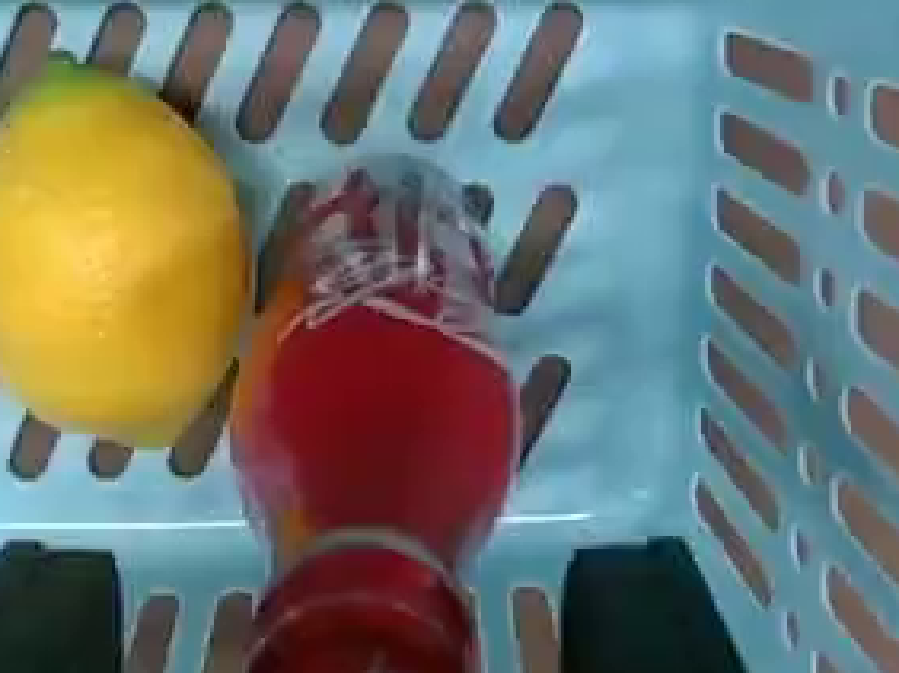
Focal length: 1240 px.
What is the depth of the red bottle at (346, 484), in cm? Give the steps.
True size ≈ 4.2 cm
Edges: (243, 484), (508, 484)
Apparent size = 508 - 243 = 265 px
Distance from the camera = focal length × true size / apparent size = 1240 × 4.2 / 265 = 19.7 cm
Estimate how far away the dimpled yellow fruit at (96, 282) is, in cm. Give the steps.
True size ≈ 7.6 cm
Edges: (43, 420), (165, 105)
Apparent size = √((165 - 43)² + (420 - 105)²) = 338 px
Distance from the camera = focal length × true size / apparent size = 1240 × 7.6 / 338 = 27.9 cm
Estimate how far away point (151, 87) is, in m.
0.310
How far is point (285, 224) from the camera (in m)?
0.319
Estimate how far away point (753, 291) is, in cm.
27.9
